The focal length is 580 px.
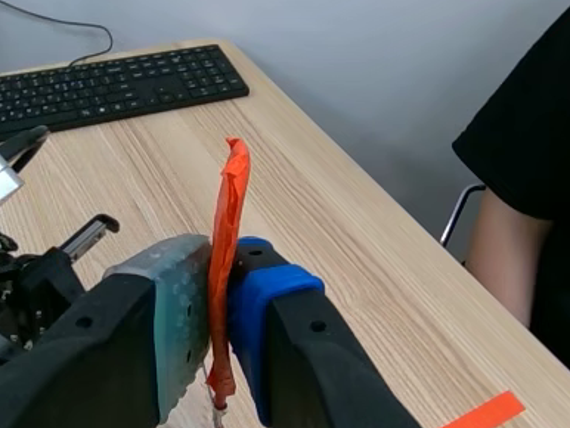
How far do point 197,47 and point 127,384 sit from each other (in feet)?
2.530

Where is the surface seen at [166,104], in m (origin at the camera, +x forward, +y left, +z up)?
(0.724, 0.148, 0.136)

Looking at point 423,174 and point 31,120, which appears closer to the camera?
point 31,120

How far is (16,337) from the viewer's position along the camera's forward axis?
0.947 feet

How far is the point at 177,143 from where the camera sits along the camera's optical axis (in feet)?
2.234

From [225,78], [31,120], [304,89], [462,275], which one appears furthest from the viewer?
[304,89]

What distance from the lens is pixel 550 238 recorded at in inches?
26.69

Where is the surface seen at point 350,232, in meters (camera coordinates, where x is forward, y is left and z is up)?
(0.600, -0.068, -0.020)

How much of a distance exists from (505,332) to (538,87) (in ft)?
0.864

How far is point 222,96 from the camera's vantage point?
75.5 cm

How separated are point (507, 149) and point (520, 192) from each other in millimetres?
50

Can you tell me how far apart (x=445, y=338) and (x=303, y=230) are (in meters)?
0.176

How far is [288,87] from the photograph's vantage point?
91.6 cm

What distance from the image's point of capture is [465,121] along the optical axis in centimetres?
91.2

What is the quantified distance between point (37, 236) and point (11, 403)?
0.527 meters

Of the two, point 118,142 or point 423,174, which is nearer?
point 118,142

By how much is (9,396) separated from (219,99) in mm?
710

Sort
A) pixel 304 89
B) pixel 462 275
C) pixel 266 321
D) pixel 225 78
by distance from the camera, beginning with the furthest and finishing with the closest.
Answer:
pixel 304 89, pixel 225 78, pixel 462 275, pixel 266 321

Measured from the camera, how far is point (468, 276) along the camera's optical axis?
570 millimetres

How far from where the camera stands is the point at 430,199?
1.020 m

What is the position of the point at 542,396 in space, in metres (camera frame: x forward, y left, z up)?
(0.476, -0.215, -0.153)

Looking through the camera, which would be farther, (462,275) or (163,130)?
(163,130)

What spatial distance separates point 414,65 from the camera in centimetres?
86.4
